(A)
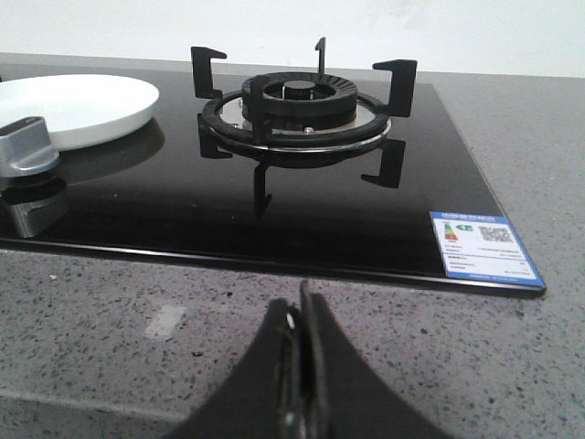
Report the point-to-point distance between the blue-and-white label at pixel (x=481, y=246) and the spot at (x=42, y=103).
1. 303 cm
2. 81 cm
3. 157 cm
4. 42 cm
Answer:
4
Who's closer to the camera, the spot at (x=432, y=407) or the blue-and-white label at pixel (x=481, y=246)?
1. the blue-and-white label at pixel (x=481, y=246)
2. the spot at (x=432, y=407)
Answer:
2
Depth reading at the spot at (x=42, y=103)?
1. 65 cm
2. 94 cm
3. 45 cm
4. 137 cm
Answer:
3
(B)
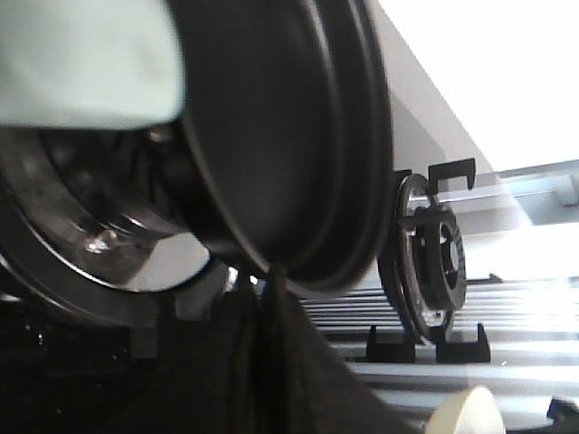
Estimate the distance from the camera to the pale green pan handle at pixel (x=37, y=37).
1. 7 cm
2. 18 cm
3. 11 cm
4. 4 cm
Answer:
1
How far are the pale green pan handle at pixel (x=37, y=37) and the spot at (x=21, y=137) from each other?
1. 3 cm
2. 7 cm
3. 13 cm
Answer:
3
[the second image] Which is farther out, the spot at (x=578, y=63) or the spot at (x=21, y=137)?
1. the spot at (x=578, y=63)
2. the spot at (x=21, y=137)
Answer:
1
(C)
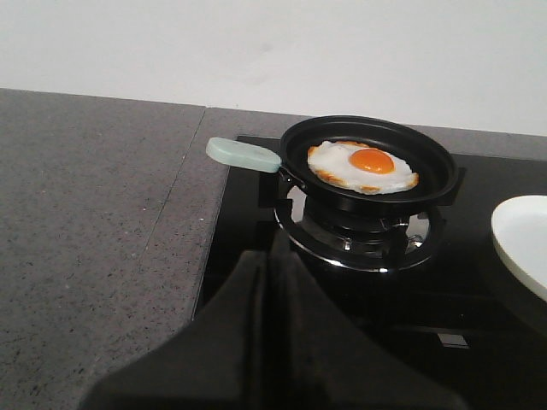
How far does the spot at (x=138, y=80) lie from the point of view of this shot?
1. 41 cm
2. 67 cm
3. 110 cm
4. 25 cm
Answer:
2
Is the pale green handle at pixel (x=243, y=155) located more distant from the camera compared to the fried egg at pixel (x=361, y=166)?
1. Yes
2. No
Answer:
2
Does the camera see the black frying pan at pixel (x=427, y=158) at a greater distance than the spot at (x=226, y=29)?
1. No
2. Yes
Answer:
1
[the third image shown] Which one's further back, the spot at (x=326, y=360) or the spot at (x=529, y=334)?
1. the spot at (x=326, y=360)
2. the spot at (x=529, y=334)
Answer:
2
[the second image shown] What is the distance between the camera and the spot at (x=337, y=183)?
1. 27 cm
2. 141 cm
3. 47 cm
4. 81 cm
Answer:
1
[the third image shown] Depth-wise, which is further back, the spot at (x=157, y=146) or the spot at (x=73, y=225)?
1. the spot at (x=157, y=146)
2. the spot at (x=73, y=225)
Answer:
1
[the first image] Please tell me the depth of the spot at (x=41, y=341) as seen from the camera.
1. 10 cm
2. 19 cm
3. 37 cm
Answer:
2
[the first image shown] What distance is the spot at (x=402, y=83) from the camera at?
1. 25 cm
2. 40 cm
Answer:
2
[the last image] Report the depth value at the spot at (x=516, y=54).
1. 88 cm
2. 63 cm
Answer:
2
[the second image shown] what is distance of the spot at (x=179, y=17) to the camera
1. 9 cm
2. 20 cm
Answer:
2
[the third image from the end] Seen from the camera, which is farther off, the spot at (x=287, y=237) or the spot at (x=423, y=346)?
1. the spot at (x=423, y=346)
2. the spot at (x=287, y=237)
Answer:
2
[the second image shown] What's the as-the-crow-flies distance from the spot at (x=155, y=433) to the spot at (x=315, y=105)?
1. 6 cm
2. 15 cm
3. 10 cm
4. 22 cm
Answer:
4
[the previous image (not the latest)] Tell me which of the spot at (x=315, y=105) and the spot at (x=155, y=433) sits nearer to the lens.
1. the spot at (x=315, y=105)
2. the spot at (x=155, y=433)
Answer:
2
